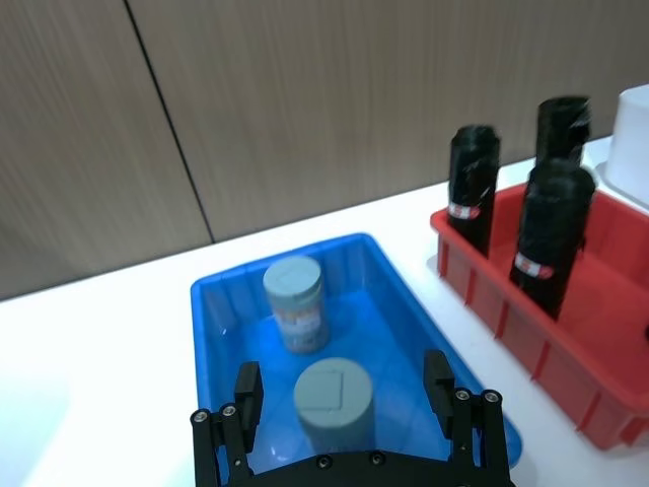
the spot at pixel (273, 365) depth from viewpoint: 36.0 cm.
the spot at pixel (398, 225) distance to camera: 52.3 cm.
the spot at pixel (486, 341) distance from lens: 36.0 cm.
